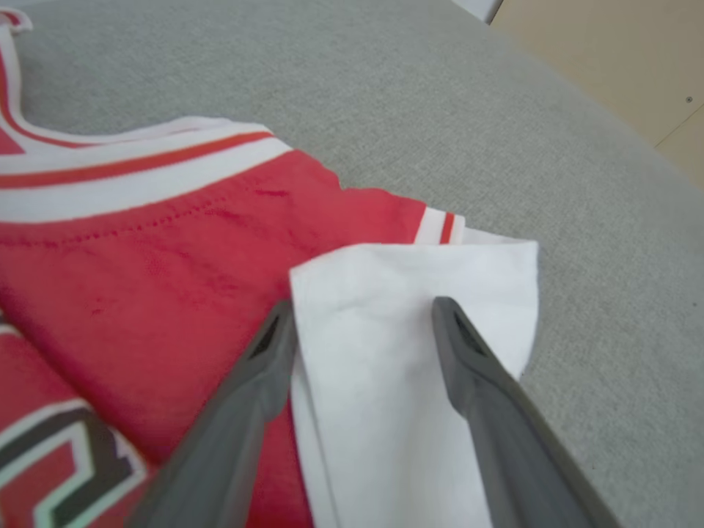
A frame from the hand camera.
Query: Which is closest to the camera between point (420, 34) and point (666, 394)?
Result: point (666, 394)
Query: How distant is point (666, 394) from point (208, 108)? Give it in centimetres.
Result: 22.3
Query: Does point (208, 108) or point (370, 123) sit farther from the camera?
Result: point (370, 123)
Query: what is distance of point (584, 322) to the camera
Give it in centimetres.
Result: 14.5
